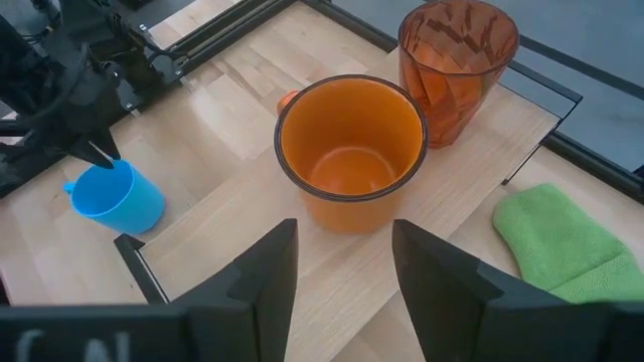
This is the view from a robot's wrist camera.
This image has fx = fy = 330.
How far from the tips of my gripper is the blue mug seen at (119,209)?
The fingertips are 0.415 m from the blue mug seen at (119,209).
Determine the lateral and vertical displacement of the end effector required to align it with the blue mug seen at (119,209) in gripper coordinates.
To line the gripper up with the blue mug seen at (119,209) in its own frame, it should move 0.274 m left and 0.127 m down.
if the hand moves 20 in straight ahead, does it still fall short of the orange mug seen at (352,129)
nope
